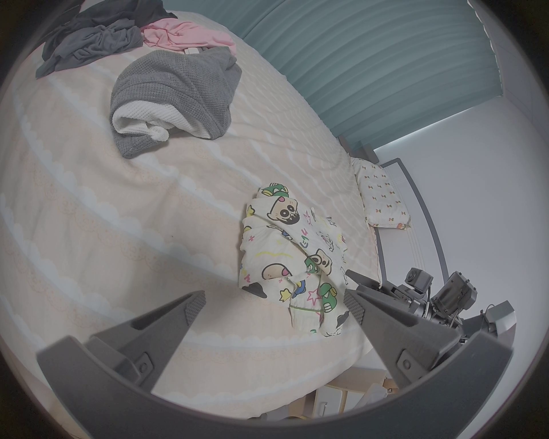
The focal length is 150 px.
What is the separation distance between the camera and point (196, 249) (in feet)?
0.490

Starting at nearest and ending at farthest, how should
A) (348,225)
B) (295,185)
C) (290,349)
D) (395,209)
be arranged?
(290,349) < (295,185) < (348,225) < (395,209)

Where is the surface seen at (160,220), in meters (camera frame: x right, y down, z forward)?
(-0.116, 0.001, 0.130)

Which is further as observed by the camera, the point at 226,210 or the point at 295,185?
the point at 295,185

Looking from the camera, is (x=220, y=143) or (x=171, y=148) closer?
(x=171, y=148)

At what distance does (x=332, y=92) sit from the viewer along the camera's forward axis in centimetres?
101.6

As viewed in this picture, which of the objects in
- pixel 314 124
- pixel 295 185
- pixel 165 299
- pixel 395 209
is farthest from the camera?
pixel 395 209

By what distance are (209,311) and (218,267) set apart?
0.163 feet

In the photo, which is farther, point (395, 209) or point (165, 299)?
point (395, 209)

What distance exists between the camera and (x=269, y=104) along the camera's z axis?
0.406 meters

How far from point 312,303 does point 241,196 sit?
198 mm

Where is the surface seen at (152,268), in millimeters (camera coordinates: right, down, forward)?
(-113, 46, 111)

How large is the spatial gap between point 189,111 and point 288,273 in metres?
0.224

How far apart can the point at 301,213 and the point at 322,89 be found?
1452 mm

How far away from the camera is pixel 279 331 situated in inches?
7.32

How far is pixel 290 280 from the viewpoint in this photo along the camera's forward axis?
0.212m

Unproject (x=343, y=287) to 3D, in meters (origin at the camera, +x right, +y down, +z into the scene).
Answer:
(0.100, 0.097, 0.188)

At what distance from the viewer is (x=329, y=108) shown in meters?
1.155

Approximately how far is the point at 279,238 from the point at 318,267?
0.241 ft

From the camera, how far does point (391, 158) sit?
47.97 inches

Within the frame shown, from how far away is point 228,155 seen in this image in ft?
0.727

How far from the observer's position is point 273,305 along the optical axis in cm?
19.6

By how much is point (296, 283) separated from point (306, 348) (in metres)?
0.144
